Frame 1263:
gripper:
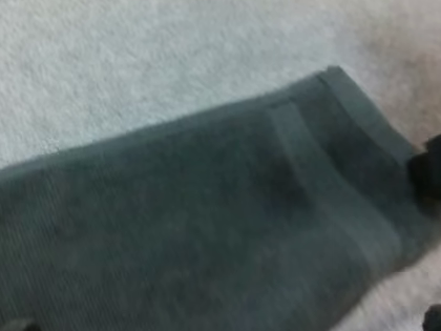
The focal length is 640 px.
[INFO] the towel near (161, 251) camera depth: 32cm
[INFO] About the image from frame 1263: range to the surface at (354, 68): 45cm
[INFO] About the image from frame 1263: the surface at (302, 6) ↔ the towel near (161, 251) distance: 22cm
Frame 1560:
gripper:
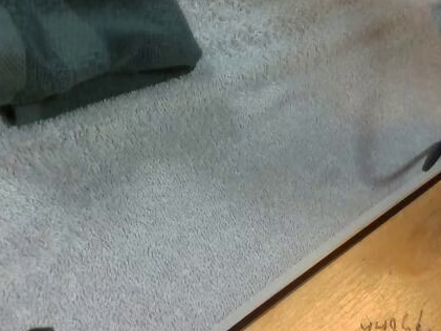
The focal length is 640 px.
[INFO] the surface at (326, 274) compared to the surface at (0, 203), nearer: The surface at (0, 203)
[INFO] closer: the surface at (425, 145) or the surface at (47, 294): The surface at (47, 294)
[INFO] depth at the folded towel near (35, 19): 34cm
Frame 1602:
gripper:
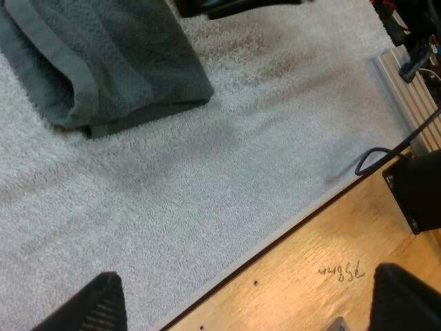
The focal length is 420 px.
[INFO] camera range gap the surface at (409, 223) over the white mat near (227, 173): 14cm
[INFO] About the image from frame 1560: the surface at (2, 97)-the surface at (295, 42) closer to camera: The surface at (2, 97)
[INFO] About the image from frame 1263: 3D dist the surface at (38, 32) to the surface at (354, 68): 22cm
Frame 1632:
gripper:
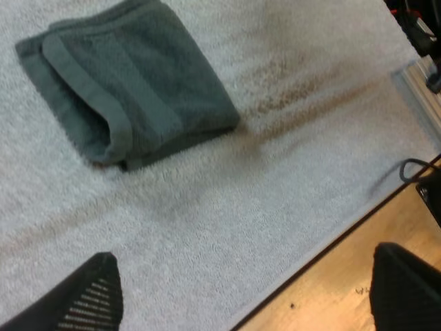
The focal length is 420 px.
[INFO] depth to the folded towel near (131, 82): 37cm
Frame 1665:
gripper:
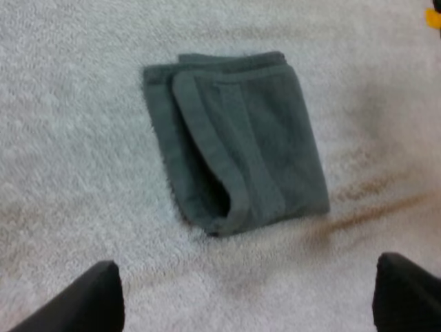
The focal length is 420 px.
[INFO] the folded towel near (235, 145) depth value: 33cm
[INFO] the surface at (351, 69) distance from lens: 49cm
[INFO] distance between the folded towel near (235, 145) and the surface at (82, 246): 13cm
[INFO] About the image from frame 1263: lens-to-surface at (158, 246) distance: 33cm
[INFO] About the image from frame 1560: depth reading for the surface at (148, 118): 40cm
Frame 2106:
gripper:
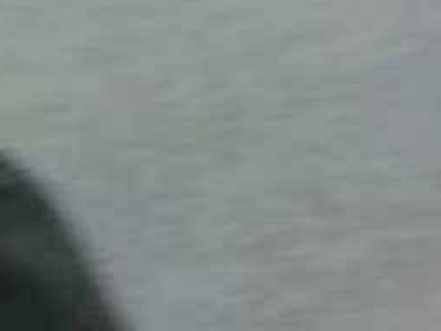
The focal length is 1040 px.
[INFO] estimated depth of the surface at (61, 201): 45cm
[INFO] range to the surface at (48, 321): 39cm
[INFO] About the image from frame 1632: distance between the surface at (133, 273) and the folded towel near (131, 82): 17cm
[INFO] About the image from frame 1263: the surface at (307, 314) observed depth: 35cm
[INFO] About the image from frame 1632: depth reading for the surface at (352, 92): 55cm
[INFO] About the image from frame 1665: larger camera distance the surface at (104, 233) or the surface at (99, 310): The surface at (104, 233)
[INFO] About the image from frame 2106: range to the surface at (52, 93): 48cm
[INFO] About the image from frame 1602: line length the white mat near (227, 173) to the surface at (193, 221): 6cm
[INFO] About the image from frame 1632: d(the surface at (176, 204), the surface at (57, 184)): 10cm
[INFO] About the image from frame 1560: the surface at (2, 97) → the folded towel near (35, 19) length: 5cm
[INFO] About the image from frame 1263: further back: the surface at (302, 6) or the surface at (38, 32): The surface at (302, 6)
